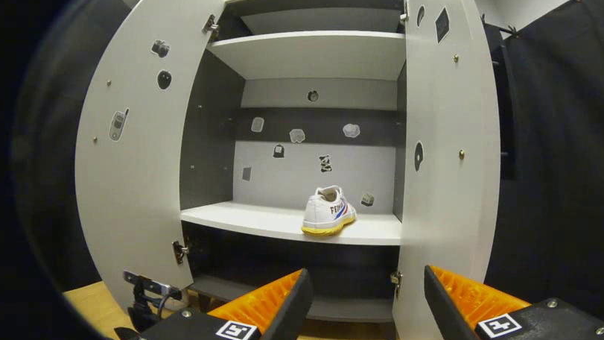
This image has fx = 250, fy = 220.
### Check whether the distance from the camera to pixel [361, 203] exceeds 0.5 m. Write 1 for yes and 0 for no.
1

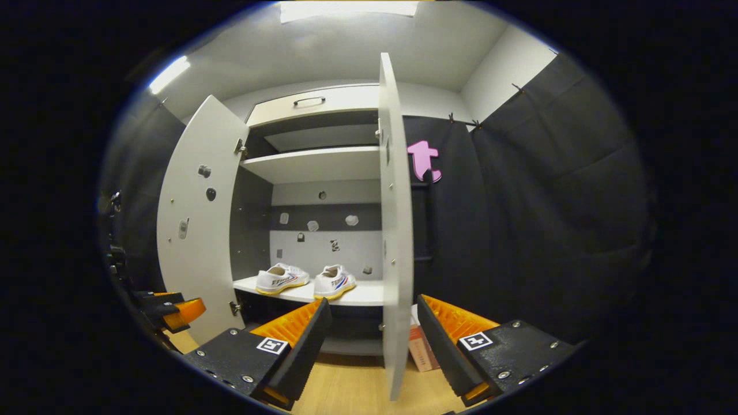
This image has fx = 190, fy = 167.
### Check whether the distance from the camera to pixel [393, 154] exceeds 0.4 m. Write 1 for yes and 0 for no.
0

